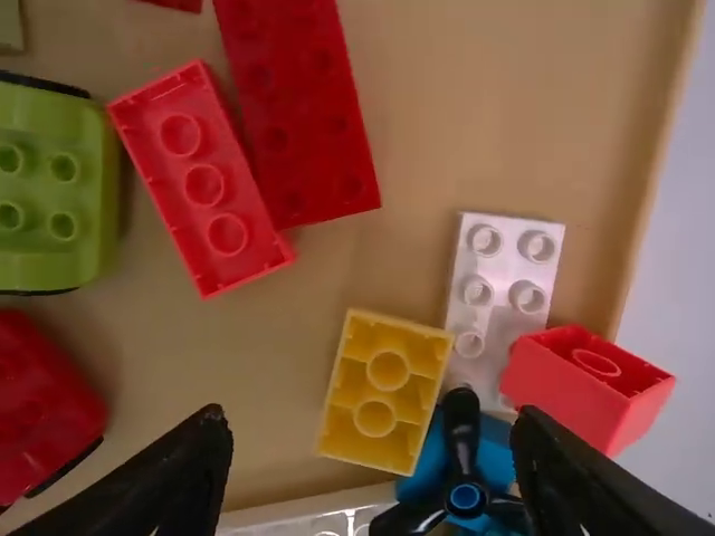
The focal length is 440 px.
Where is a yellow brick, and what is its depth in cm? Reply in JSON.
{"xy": [391, 362], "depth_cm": 13.5}
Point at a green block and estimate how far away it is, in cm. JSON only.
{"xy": [58, 139], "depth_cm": 12.2}
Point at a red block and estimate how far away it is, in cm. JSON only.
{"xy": [311, 161], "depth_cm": 12.0}
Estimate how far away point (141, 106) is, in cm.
13.1
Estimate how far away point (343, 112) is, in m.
0.117
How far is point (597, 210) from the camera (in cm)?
13.9
